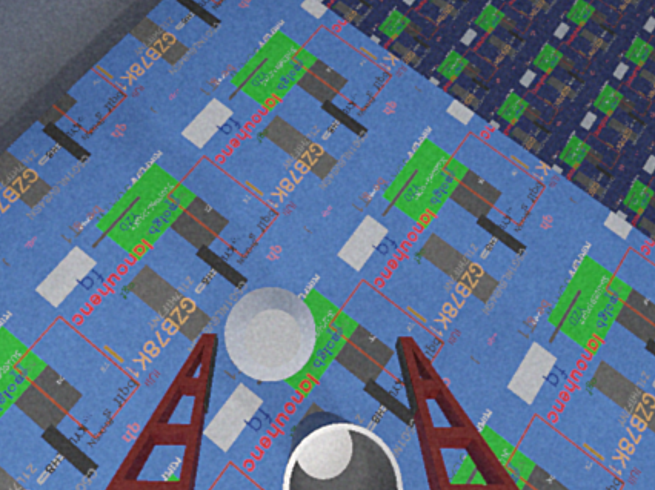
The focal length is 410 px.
1. What's the 3D distance the bottle located at (269, 334) to the cup located at (340, 486)?
0.191 m
2. Estimate the camera's range to the spot at (240, 175).
0.383 m
3. Estimate depth: the cup located at (340, 486).
0.340 m
4. Checking: how far is the bottle located at (269, 334) from my camera right now?
0.220 m
